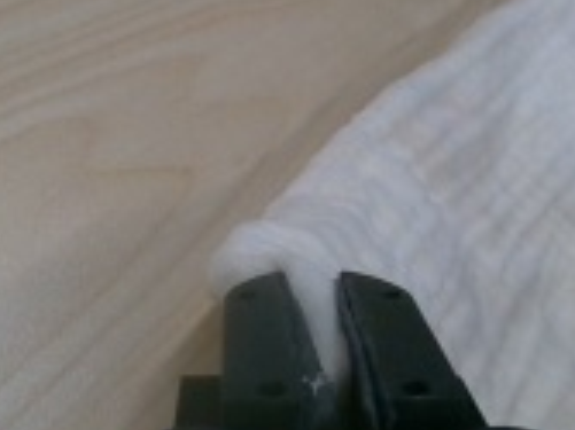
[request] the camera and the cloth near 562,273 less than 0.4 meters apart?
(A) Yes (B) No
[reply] A
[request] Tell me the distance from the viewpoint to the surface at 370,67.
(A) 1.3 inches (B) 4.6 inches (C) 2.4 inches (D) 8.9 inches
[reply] D
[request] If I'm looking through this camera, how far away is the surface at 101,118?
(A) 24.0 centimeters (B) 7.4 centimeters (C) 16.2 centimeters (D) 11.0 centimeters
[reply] C
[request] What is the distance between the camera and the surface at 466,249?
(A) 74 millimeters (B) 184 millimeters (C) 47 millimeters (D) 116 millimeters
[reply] B
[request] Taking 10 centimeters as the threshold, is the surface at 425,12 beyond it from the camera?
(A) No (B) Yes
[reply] B
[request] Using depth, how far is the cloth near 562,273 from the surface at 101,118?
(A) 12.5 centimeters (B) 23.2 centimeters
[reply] A
